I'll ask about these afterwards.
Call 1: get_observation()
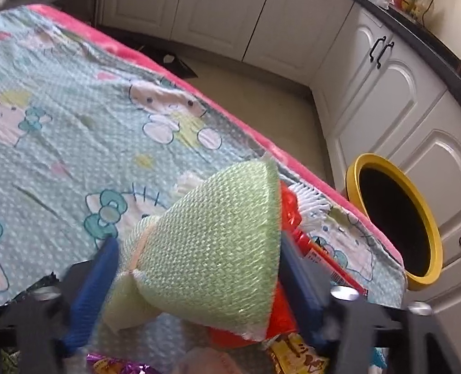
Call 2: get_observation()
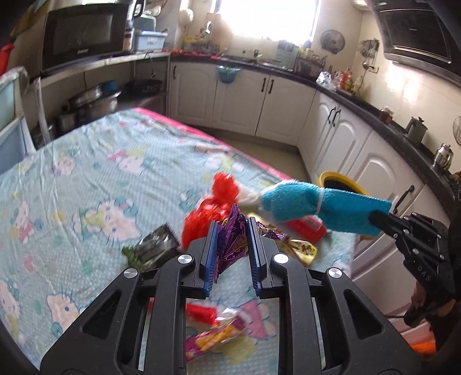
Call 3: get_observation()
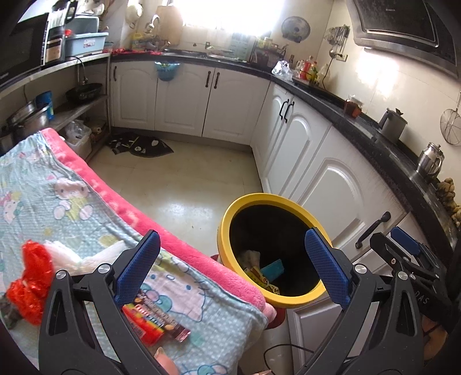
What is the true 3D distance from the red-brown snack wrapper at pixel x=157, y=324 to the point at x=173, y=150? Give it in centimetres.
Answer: 135.8 cm.
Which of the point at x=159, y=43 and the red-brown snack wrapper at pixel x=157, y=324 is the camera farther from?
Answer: The point at x=159, y=43.
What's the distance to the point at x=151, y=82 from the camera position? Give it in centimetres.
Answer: 107.5 cm.
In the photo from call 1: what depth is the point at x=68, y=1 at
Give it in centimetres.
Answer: 104.4 cm.
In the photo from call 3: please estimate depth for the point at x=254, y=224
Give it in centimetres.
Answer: 45.3 cm.
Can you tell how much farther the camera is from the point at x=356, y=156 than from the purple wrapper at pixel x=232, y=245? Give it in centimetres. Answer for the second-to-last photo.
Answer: 59.2 cm.
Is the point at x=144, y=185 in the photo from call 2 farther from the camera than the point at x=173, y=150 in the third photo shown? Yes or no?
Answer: No.
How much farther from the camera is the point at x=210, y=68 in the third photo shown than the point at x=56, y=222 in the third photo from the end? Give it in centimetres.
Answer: 86.7 cm.
